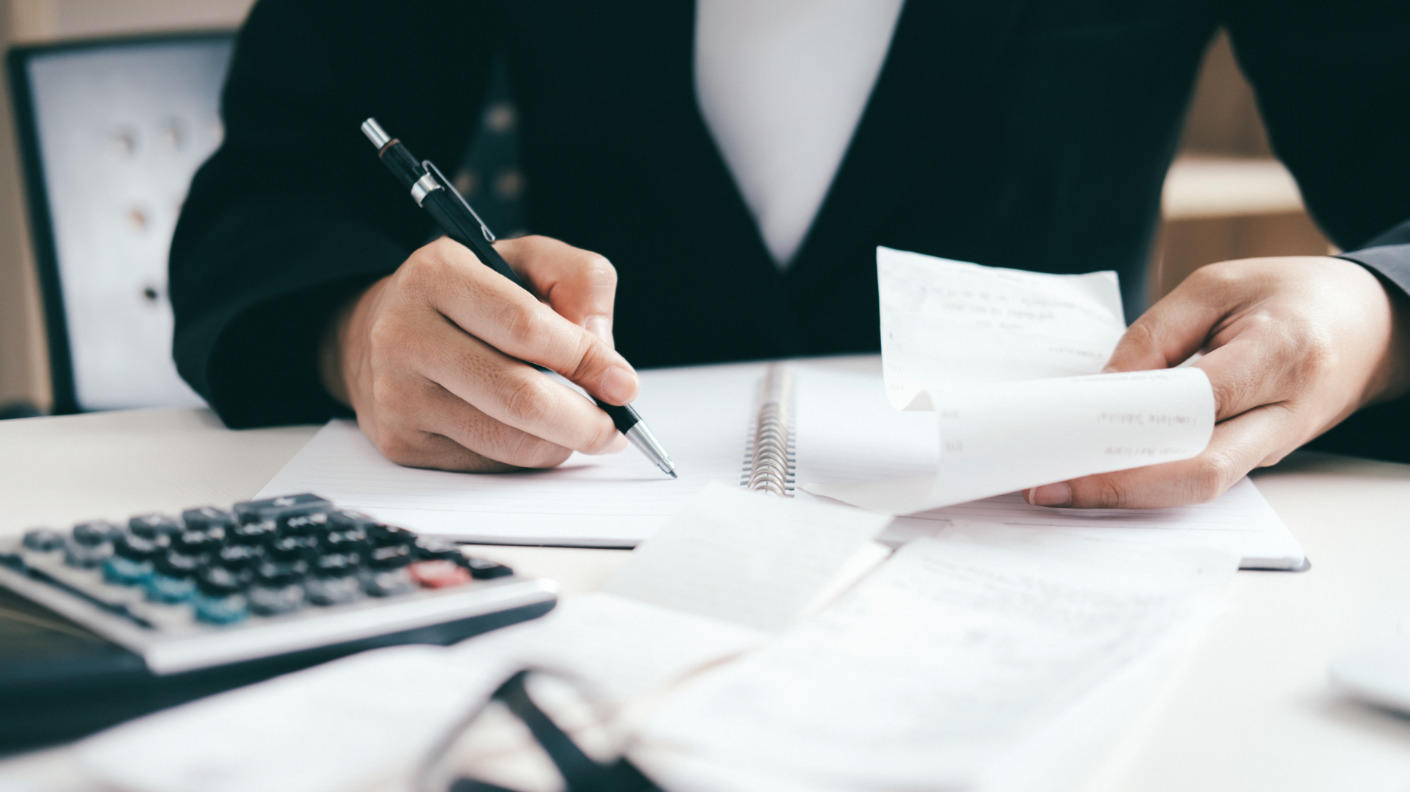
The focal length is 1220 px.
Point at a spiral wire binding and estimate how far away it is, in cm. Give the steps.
Position in the image: (773, 437)
Edge pixels: (768, 491), (779, 364)
Apparent span = √((779 - 768)² + (491 - 364)²) = 127 px
True span ≈ 5.5 cm
Distance = focal length · true span / apparent span = 1220 · 5.5 / 127 = 52.8 cm
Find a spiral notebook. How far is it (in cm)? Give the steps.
Position in the image: (739, 448)
Edge pixels: (295, 462), (1261, 498)
Apparent span = √((1261 - 295)² + (498 - 462)²) = 967 px
True span ≈ 41.0 cm
Distance = focal length · true span / apparent span = 1220 · 41.0 / 967 = 51.7 cm
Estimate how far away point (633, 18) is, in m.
0.769
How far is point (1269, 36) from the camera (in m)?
0.781
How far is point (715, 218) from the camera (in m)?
0.780
